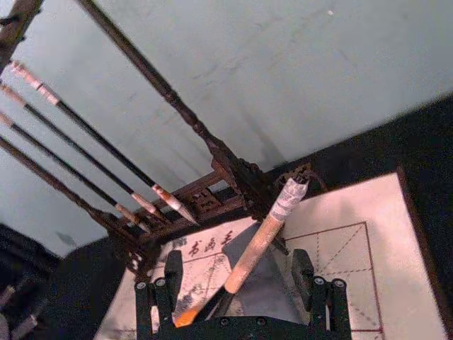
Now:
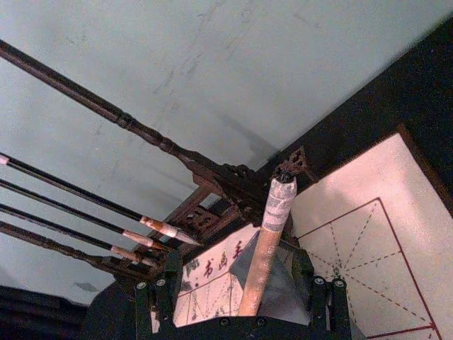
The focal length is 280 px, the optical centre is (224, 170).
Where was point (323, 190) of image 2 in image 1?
[317, 205]
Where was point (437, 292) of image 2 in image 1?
[391, 305]
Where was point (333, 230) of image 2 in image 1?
[319, 240]
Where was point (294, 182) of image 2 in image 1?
[306, 184]
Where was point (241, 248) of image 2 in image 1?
[231, 237]
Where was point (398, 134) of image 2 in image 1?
[395, 174]
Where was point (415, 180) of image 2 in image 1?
[398, 215]
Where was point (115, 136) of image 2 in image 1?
[144, 106]
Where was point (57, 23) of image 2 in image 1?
out of view
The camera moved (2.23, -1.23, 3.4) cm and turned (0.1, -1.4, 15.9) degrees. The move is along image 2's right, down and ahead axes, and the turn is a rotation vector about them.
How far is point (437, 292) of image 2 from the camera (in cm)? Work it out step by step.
Match in image 1: (391, 305)
Lens distortion: small
Without the rotation = (391, 305) rotated by (-0.1, 1.4, -15.9) degrees = (432, 255)
Shift in y = 255 - 292 = -37 px
Pixels from centre = 255 - 170 = 85 px
Depth = (focal length × move down - pixels from centre × move ahead) / shift = (280 × (-1.23) - 85 × 3.4) / (-37) = (-344.4 - 289) / (-37) = -633.4 / (-37) = 17.1 cm
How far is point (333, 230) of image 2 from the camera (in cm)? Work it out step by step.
Match in image 1: (319, 240)
Lens distortion: small
Without the rotation = (319, 240) rotated by (-0.1, 1.4, -15.9) degrees = (342, 211)
Shift in y = 211 - 230 = -19 px
Pixels from centre = 211 - 170 = 41 px
Depth = (focal length × move down - pixels from centre × move ahead) / shift = (280 × (-1.23) - 41 × 3.4) / (-19) = (-344.4 - 139.4) / (-19) = -483.8 / (-19) = 25.5 cm
